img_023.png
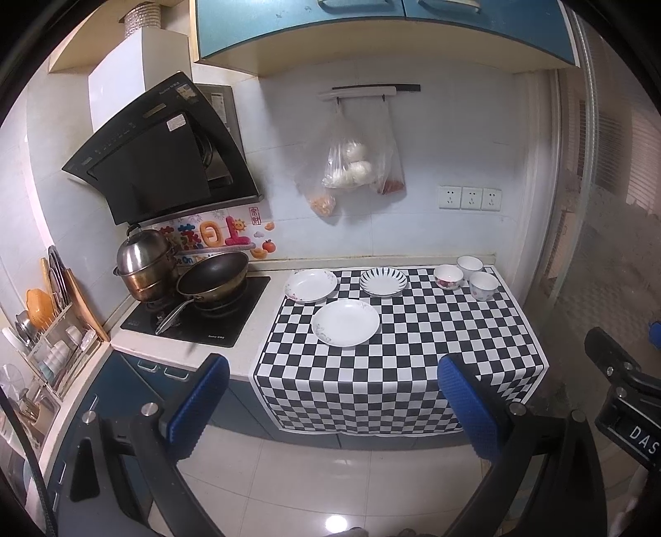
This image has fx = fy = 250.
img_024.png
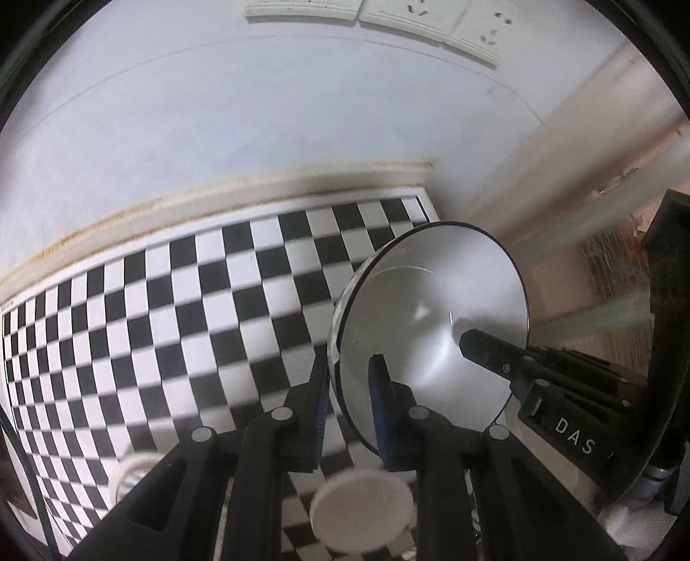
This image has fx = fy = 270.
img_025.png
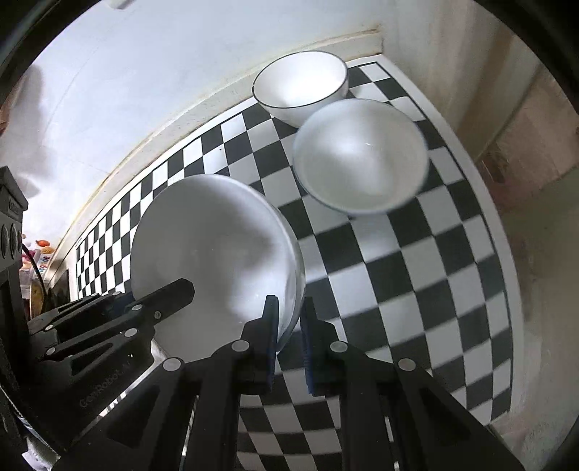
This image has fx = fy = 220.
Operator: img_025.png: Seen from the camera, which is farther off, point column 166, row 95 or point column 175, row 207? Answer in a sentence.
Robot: I'd go with point column 166, row 95.
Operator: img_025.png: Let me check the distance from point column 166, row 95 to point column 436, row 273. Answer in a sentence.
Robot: They're about 0.416 metres apart.
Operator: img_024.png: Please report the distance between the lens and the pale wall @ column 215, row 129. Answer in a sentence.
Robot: The depth is 0.225 metres.
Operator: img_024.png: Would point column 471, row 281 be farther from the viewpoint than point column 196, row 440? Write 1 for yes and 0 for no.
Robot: 1
